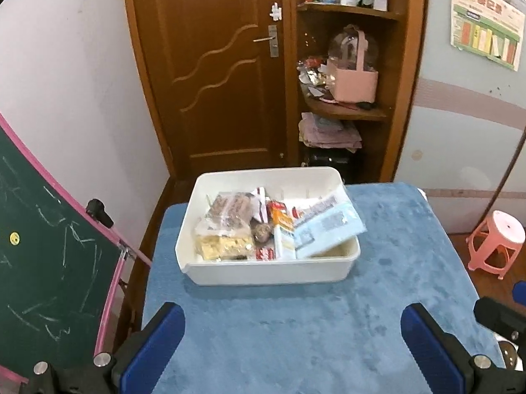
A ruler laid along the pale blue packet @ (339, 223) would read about 124 mm.
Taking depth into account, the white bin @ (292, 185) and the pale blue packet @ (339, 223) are 185 mm apart.
